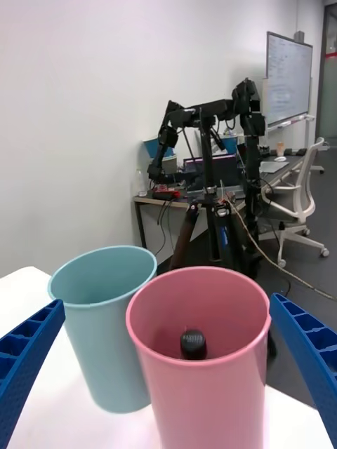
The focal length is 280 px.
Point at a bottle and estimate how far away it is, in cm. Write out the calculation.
Location: (140, 189)
Edge pixels: (136, 170), (142, 195)
Size in pixels = sqrt((142 - 136)^2 + (195 - 170)^2) = 26 px
Real size: about 18.9 cm
Distance from the camera = focal length * real size / size in pixels = 280 * 18.9 / 26 = 203.5 cm
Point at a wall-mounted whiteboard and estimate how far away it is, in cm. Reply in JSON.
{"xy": [288, 67], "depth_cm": 321.0}
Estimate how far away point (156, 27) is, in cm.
196.5
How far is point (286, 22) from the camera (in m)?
3.699
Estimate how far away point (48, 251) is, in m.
1.615
